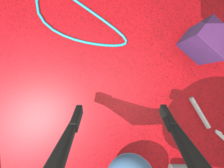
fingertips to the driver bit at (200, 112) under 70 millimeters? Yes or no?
no
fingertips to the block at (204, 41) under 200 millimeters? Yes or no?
yes
